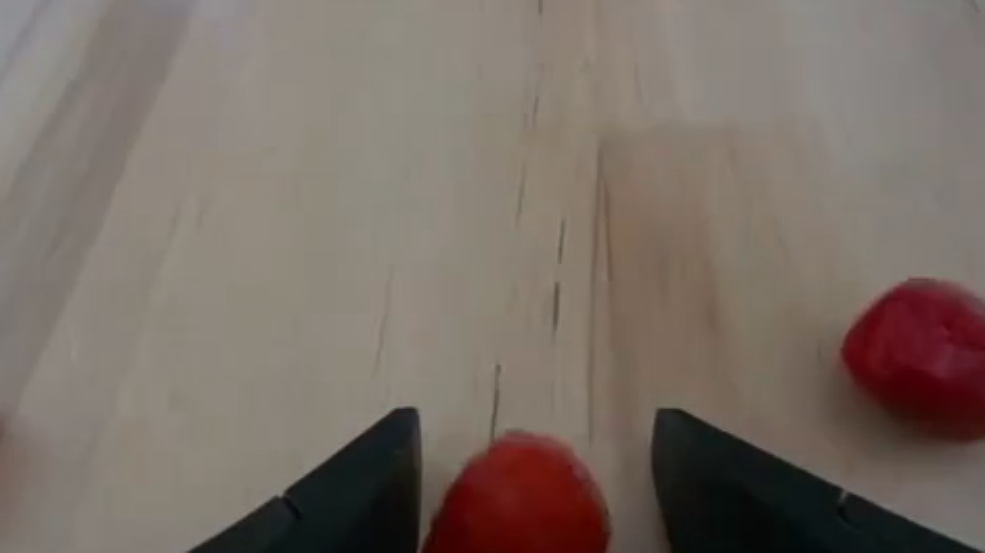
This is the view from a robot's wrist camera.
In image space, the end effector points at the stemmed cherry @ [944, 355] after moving up.
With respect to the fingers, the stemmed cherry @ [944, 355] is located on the right.
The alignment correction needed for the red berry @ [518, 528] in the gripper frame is 4 mm to the left and 3 mm down.
